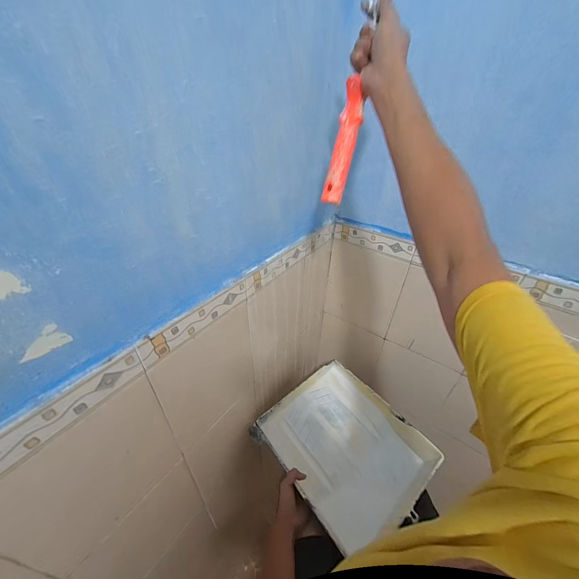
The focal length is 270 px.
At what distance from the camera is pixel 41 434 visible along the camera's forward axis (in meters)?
0.278

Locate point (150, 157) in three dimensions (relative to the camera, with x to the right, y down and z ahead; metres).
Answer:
(-0.142, -0.135, 0.278)

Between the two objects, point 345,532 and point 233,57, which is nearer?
point 233,57

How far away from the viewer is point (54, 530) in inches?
13.47

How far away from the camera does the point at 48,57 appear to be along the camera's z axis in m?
0.196

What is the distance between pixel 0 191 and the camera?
200 millimetres

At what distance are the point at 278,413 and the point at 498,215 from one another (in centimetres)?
64.5

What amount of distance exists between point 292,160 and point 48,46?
0.329 m

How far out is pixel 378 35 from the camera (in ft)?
1.074

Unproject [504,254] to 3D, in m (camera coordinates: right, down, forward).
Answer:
(0.412, -0.067, 0.520)

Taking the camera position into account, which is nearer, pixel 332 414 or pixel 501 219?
pixel 501 219

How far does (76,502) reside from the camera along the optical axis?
0.369m

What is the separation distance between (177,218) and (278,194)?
0.658 ft

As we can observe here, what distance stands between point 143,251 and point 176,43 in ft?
0.679

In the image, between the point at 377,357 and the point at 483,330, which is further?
the point at 377,357

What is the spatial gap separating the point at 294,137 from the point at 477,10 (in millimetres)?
312

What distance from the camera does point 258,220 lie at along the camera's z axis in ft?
1.482

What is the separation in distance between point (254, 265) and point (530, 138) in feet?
1.620

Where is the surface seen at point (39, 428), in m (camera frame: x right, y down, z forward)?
(-0.253, 0.141, 0.275)

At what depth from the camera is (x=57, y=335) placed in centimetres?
26.9

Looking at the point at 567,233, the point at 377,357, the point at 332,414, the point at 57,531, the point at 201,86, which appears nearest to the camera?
the point at 201,86

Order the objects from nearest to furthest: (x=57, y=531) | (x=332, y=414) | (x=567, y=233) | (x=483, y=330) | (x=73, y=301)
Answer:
(x=483, y=330), (x=73, y=301), (x=57, y=531), (x=567, y=233), (x=332, y=414)

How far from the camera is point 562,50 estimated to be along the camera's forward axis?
0.376 m
